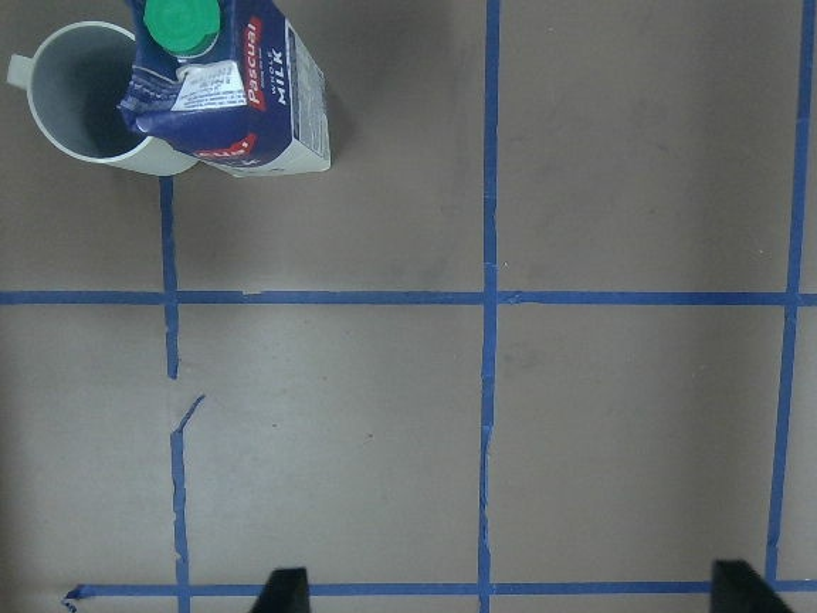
(1) how much do we translate the arm in the plane perpendicular to the gripper's axis to target the cup at (77,77)
Answer in centimetres. Answer in a sentence.
Solution: Before approaching the cup at (77,77), the arm must first move 26.0 cm left and 19.8 cm up.
(2) What depth would a depth sensor at the camera report for the cup at (77,77), in centimetres? Answer in a sentence.
Solution: The cup at (77,77) has a depth from the camera of 42.7 cm.
